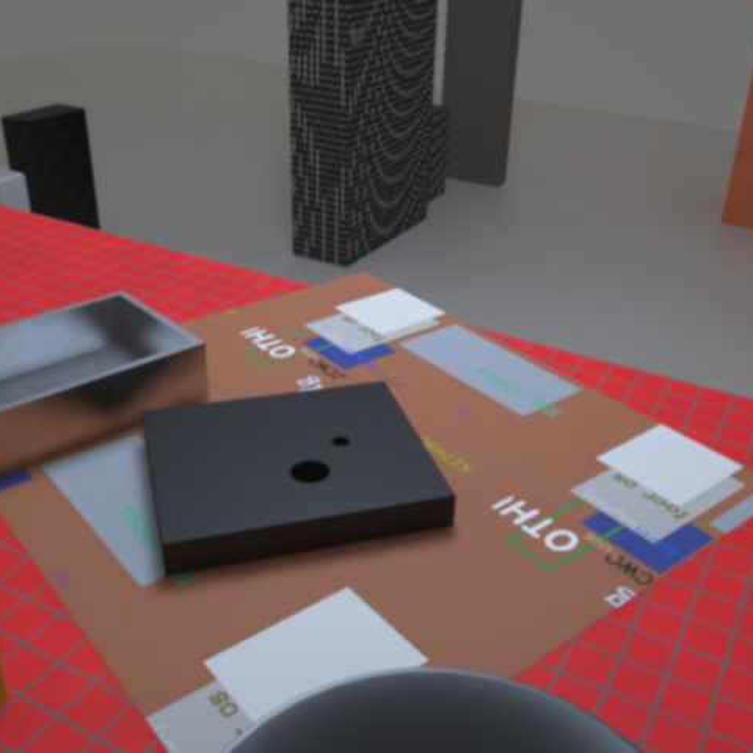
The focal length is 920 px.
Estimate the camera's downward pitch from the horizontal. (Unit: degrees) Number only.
29
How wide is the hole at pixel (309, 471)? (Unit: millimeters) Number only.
21
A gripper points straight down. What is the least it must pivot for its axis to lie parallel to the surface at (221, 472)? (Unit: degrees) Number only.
90
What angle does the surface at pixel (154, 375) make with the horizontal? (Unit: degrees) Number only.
90
